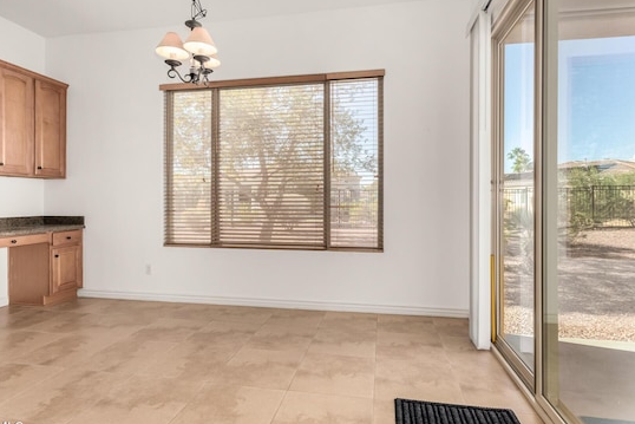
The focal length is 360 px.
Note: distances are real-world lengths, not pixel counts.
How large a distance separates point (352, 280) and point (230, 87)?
2.57 metres

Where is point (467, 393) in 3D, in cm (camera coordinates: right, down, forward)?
(94, 113, 231)

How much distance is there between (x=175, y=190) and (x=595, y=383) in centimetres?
410

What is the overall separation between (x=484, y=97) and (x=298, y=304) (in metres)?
2.75

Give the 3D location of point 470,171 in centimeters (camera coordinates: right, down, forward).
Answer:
(132, -35, 313)

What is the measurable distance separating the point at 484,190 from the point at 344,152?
1.53 m

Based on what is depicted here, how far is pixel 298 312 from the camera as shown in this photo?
13.0 feet

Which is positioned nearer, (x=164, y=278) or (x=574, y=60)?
(x=574, y=60)

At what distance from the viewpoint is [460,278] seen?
375cm

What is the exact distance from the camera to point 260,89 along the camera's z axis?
13.3 ft

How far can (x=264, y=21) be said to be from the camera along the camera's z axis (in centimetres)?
404

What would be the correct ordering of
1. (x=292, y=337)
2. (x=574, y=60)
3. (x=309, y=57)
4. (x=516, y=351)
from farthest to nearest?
1. (x=309, y=57)
2. (x=292, y=337)
3. (x=516, y=351)
4. (x=574, y=60)

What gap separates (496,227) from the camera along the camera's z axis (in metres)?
2.88

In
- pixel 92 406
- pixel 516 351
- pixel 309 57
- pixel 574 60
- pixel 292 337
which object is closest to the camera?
pixel 574 60

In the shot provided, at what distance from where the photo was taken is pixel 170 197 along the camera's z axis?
14.2 ft

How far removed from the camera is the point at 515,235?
2574mm

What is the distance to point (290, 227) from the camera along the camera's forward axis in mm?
4057

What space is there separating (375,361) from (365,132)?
226 centimetres

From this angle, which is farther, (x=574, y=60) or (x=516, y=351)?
(x=516, y=351)

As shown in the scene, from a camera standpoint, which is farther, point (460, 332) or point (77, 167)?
point (77, 167)

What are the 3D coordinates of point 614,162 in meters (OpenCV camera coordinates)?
(1.25, -0.21, 1.52)

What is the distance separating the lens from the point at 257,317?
380 centimetres

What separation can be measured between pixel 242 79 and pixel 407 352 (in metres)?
3.25
